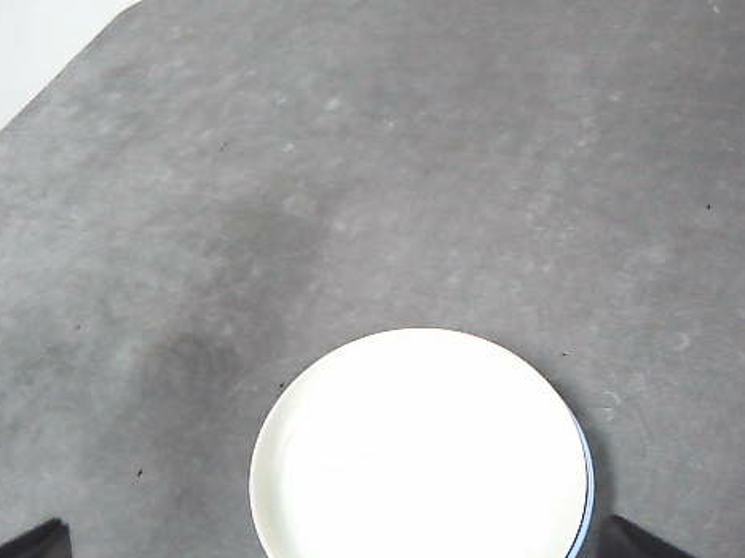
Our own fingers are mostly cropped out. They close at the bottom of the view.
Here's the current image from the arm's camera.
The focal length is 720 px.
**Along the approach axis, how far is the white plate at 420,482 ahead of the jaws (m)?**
That'd be 0.299 m.

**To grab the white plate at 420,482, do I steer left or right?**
right

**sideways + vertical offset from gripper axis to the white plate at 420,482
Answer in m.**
It's 0.055 m right and 0.164 m down in the gripper's frame.

